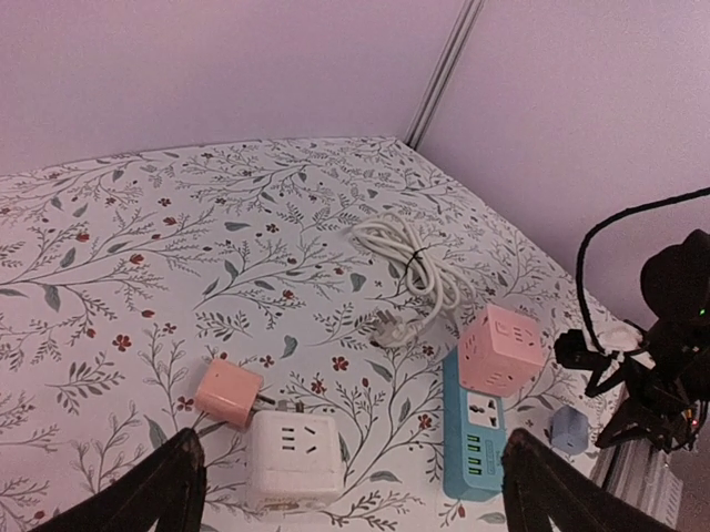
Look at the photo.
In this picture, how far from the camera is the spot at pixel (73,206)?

~36.7 cm

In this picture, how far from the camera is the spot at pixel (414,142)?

~92.2 cm

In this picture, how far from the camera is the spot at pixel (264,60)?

~53.1 cm

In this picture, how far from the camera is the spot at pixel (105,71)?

~38.0 cm

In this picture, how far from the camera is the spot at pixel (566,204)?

~69.5 cm

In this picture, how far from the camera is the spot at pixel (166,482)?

~7.1 cm

